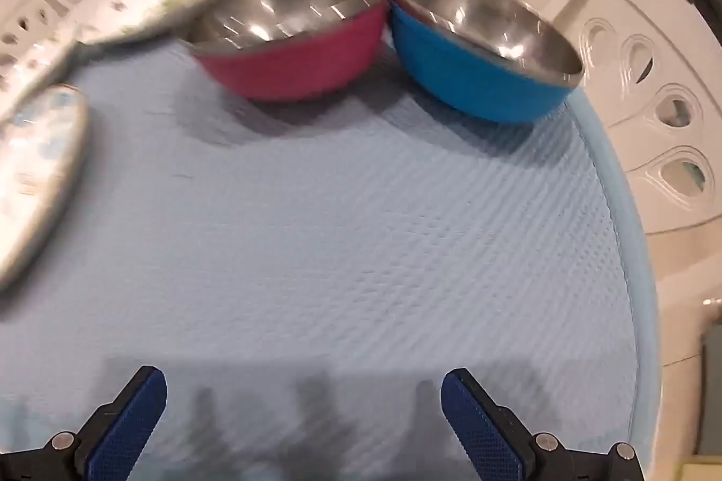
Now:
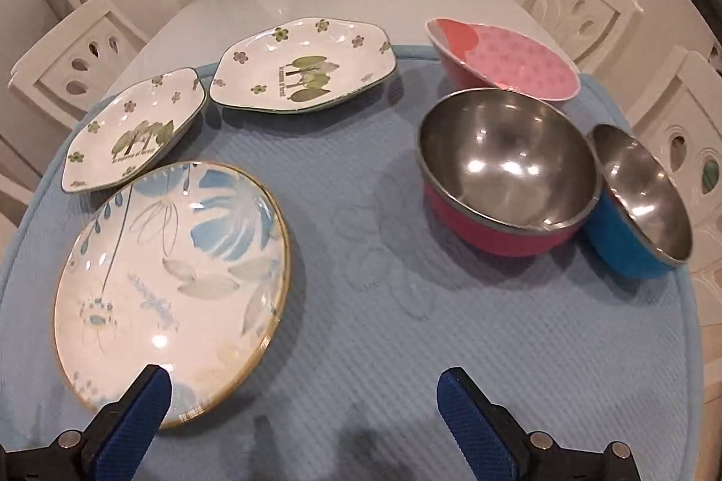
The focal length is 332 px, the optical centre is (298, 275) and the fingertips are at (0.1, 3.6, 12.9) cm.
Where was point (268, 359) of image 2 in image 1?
[53, 247]
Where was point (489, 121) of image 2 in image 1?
out of view
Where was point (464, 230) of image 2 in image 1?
[229, 78]
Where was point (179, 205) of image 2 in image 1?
[38, 129]
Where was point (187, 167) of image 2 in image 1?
[44, 97]
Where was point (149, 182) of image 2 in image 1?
[21, 115]
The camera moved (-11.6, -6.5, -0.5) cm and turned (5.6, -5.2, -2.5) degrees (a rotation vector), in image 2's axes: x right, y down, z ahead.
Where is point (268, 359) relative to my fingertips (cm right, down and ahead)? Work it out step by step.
Match in image 1: (53, 247)
Lens distortion: too large to triangulate
Depth ~ 19.7 cm
Right of the camera = (x - centre x) * depth / focal length = (268 - 298) * 19.7 / 332 = -1.8 cm
Down from the camera = (y - centre y) * depth / focal length = (359 - 275) * 19.7 / 332 = 5.0 cm
Offset = (right, down, depth) - fingertips = (-1.8, 5.0, 19.7) - (0.1, 3.6, 12.9) = (-1.9, 1.4, 6.8) cm
Would closing now pinch that exact spot? no
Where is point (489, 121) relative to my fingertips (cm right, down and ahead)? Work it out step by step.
Match in image 1: out of view, so can't triangulate
Depth ~ 17.2 cm
Right of the camera ~ 12.5 cm
Down from the camera ~ -10.0 cm
Offset = (right, down, depth) - fingertips = (12.5, -10.0, 17.2) - (0.1, 3.6, 12.9) = (12.4, -13.6, 4.3) cm
Would closing now pinch that exact spot? no
